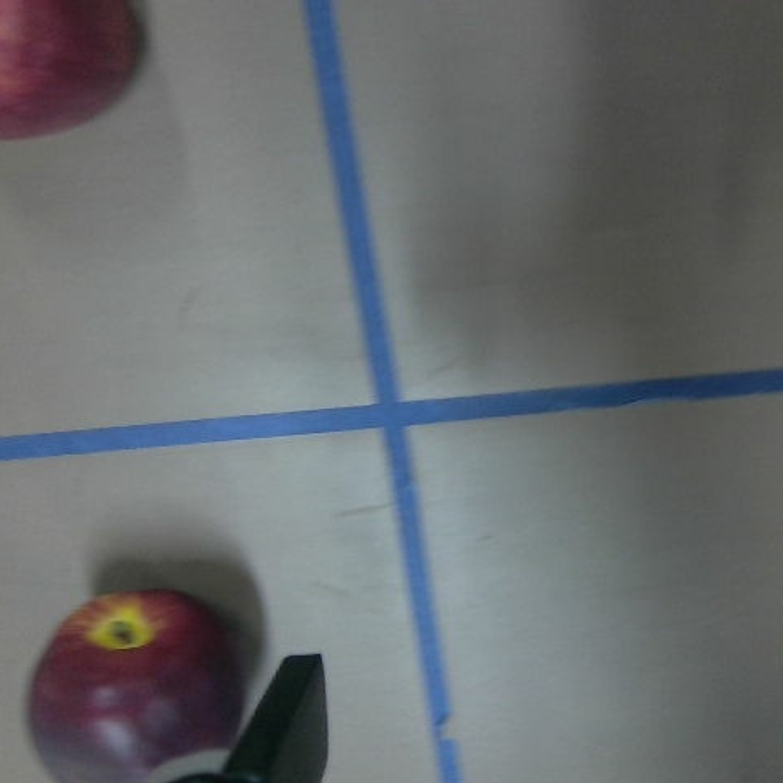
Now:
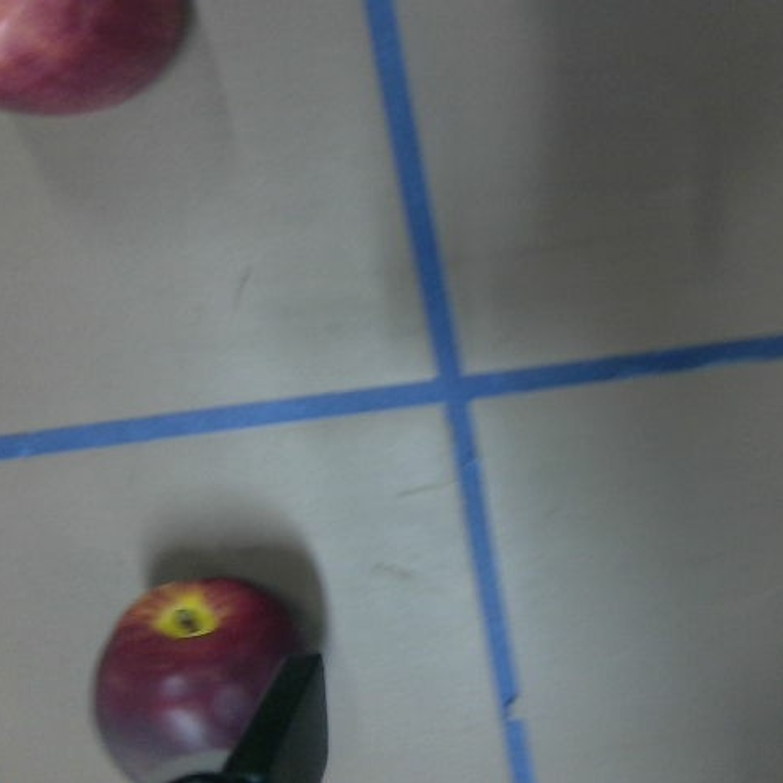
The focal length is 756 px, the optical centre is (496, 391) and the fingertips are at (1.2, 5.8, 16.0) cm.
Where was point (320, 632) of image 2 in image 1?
[257, 646]
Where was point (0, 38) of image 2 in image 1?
out of view
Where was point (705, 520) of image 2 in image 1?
[638, 550]
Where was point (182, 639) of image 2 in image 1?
[116, 651]
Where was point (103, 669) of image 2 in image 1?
[38, 677]
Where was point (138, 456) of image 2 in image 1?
[83, 468]
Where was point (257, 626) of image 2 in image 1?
[191, 640]
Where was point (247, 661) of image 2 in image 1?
[179, 674]
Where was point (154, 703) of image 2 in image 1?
[86, 713]
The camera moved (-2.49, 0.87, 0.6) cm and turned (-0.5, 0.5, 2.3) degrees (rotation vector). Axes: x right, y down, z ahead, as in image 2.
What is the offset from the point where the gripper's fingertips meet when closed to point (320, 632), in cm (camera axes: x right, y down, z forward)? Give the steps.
Match in image 1: (257, 646)
Lens distortion: small
Without the rotation = (257, 646) rotated by (0.5, -0.5, -2.3) degrees = (261, 649)
Disparity in x = 261 − 320 = -59 px
Pixels from centre = 261 − 496 = -235 px
Depth = (focal length × move right − pixels from centre × move ahead) / disparity = (756 × (-2.49) − (-235) × 0.6) / (-59) = (-1882.44 − (-141)) / (-59) = -1741.44 / (-59) = 29.5 cm
Right of the camera = (x − centre x) × depth / focal length = (320 − 496) × 29.5 / 756 = -6.9 cm
Down from the camera = (y − centre y) × depth / focal length = (632 − 391) × 29.5 / 756 = 9.4 cm
Offset = (right, down, depth) − fingertips = (-6.9, 9.4, 29.5) − (1.2, 5.8, 16.0) = (-8.1, 3.6, 13.5) cm
Would the fingertips close on that exact spot? no
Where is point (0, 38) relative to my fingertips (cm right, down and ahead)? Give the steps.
Match in image 1: out of view, so can't triangulate
Depth ≈ 19.7 cm
Right of the camera = (x − centre x) × depth / focal length = (0 − 496) × 19.7 / 756 = -12.9 cm
Down from the camera = (y − centre y) × depth / focal length = (38 − 391) × 19.7 / 756 = -9.2 cm
Offset = (right, down, depth) − fingertips = (-12.9, -9.2, 19.7) − (1.2, 5.8, 16.0) = (-14.1, -15.0, 3.7) cm
Would the fingertips close on that exact spot? no
